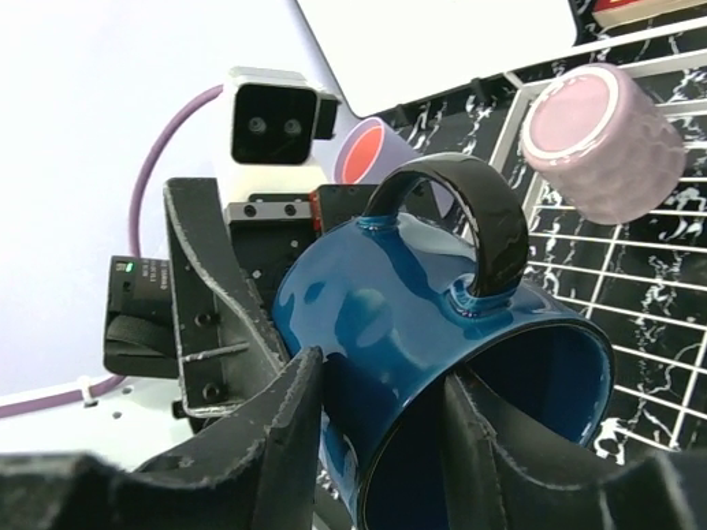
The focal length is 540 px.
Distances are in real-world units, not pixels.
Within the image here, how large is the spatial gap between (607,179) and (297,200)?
0.707 feet

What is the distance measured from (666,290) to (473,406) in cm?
36.6

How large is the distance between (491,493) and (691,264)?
1.285 ft

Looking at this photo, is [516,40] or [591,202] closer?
[591,202]

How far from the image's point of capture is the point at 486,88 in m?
0.644

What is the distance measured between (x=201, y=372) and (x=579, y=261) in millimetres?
361

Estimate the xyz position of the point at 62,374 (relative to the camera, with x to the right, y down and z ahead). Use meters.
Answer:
(-0.379, 0.144, 0.712)

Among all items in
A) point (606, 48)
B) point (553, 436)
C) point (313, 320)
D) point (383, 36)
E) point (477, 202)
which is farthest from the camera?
point (383, 36)

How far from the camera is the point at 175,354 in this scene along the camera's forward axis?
0.305 meters

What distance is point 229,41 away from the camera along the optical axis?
772mm

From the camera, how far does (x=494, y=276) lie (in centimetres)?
12.1

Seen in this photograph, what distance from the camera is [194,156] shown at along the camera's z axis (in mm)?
766

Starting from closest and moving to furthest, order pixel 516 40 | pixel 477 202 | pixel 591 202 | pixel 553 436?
1. pixel 553 436
2. pixel 477 202
3. pixel 591 202
4. pixel 516 40

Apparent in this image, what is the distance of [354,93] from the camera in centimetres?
83.8

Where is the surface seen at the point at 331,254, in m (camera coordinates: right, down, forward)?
(-0.007, -0.003, 0.171)

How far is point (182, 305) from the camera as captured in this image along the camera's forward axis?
22.5 centimetres

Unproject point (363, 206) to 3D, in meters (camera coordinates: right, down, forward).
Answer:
(0.005, -0.029, 0.273)

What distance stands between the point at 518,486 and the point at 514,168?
55.3cm

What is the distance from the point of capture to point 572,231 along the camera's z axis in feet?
1.580

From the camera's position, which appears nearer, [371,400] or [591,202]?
[371,400]

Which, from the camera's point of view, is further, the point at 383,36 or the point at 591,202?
the point at 383,36

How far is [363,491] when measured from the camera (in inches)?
4.92

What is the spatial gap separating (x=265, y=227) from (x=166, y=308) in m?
0.077
